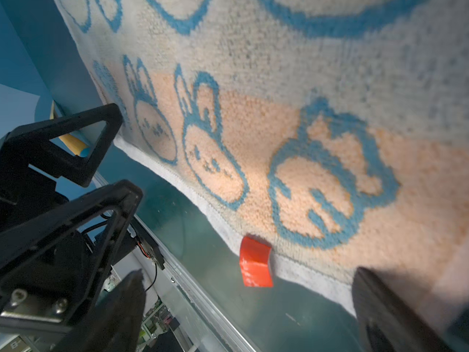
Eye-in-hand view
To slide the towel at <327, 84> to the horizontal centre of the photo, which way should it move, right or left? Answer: left
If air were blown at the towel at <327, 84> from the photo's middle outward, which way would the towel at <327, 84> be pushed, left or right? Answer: right
